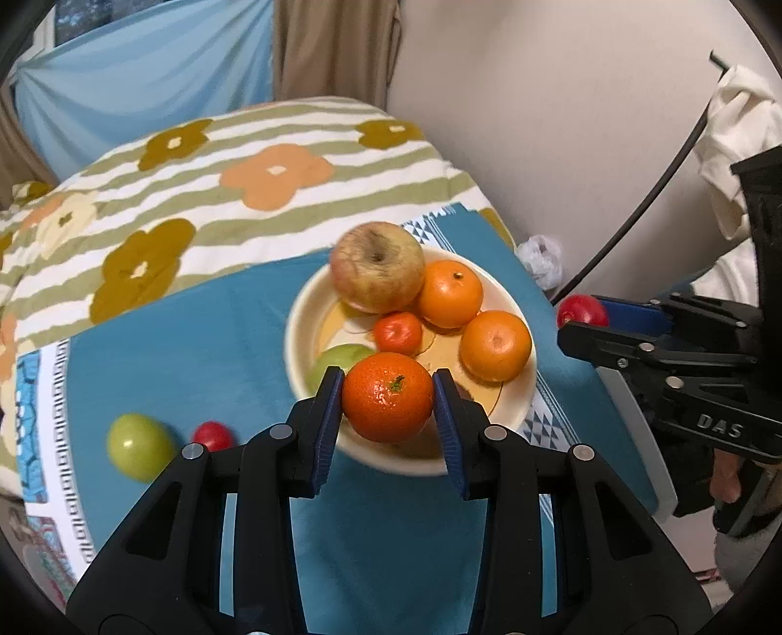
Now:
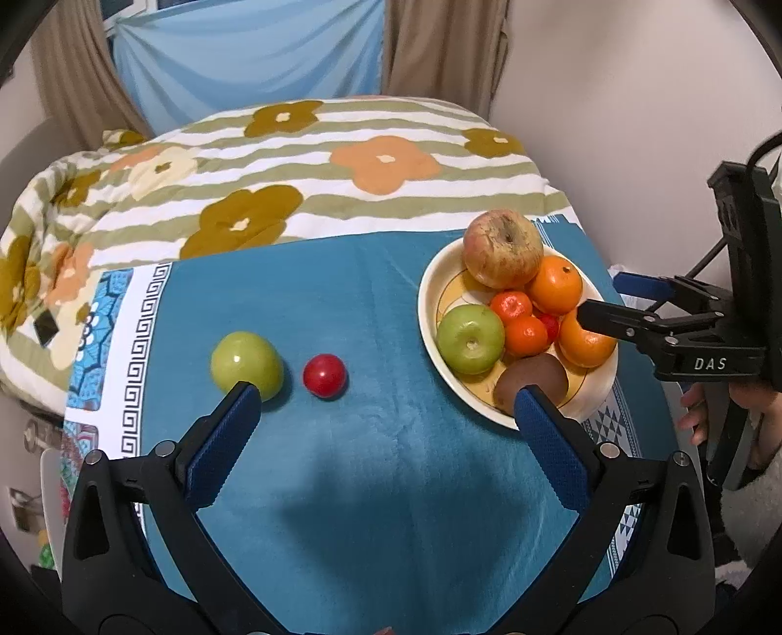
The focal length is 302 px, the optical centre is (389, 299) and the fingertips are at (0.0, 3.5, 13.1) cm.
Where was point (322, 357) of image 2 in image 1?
[206, 426]
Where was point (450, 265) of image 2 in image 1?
[323, 296]
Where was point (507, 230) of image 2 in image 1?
[375, 248]
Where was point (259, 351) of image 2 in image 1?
[146, 432]
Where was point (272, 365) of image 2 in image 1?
[160, 442]
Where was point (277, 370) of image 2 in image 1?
[167, 445]
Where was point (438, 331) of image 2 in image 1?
[312, 375]
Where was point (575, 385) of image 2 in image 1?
[490, 402]
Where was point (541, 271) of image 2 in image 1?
[427, 283]
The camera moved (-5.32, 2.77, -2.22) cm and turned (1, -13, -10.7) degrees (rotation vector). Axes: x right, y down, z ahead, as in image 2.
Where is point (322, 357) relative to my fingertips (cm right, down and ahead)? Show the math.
In image 1: (206, 426)
Lens distortion: too large to triangulate
Estimated depth ≈ 21.3 cm
Right of the camera ≈ -4.9 cm
Down from the camera ≈ 4.2 cm
Offset = (right, down, depth) − fingertips = (-4.9, 4.2, 21.3) − (0.0, 3.5, 13.1) = (-4.9, 0.7, 8.2) cm
Would closing now pinch that exact spot? no
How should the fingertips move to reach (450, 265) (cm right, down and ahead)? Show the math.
In image 1: (323, 296)
Lens distortion: small
Without the rotation = (323, 296) rotated by (-1, 13, 10.7) degrees = (393, 296)
Disparity in x = 393 − 450 = -57 px
Pixels from centre = 393 − 389 = 4 px
Depth = (focal length × move right − pixels from centre × move ahead) ÷ disparity = (302 × (-5.32) − 4 × (-2.22)) ÷ (-57) = (-1606.64 − (-8.88)) ÷ (-57) = -1597.76 ÷ (-57) = 28.0 cm
Right of the camera ≈ 5.9 cm
Down from the camera ≈ -3.2 cm
Offset = (right, down, depth) − fingertips = (5.9, -3.2, 28.0) − (0.0, 3.5, 13.1) = (5.9, -6.7, 14.9) cm
Would closing now pinch that exact spot? no
